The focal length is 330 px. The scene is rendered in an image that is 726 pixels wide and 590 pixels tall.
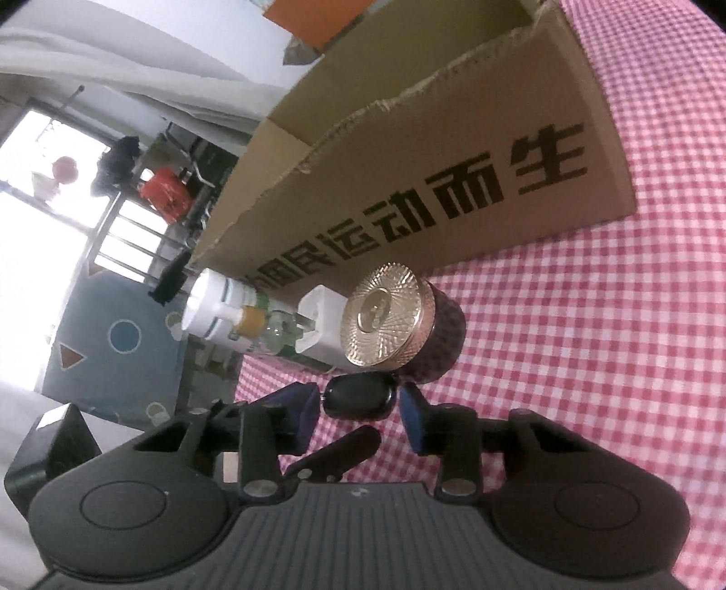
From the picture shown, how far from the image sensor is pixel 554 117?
0.088 metres

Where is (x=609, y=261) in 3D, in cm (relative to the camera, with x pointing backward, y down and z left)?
(-12.5, -2.3, -11.5)

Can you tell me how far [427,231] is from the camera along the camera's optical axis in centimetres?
17.2

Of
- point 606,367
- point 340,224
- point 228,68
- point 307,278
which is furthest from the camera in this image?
point 228,68

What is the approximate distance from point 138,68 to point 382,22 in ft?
3.834

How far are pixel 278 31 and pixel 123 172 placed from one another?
1182 mm

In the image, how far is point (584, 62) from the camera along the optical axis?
66mm

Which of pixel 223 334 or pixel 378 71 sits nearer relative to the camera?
pixel 223 334

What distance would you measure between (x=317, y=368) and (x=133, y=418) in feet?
6.644

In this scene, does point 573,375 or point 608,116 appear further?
point 573,375

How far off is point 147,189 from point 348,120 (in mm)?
1889

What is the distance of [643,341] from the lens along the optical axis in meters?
0.102

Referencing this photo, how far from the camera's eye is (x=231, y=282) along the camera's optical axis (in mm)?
236

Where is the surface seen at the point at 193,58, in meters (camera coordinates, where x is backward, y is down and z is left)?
(-0.873, -0.922, 0.611)

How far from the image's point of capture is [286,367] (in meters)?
0.278

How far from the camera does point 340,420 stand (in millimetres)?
215

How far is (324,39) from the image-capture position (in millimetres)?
724

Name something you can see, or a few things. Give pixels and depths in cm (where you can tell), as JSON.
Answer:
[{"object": "bright window", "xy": [41, 218]}, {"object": "patterned floor mat", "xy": [118, 344], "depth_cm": 166.7}]
